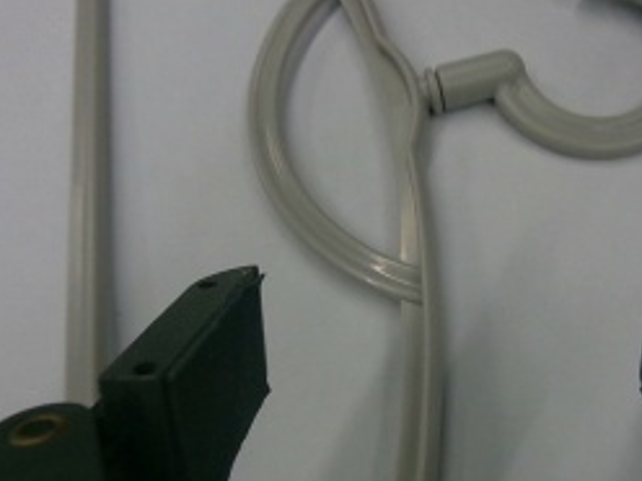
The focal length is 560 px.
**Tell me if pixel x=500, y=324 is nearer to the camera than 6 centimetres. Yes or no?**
no

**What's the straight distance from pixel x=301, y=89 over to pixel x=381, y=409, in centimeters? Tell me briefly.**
Close to 10.3 centimetres.

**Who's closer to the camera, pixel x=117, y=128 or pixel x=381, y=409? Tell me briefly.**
Closer: pixel x=381, y=409

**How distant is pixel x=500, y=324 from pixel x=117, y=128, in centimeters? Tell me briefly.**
Best guess: 13.6 centimetres.

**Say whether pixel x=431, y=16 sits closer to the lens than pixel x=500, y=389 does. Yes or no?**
no

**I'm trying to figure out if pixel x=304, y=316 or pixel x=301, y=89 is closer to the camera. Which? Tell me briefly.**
Going with pixel x=304, y=316.

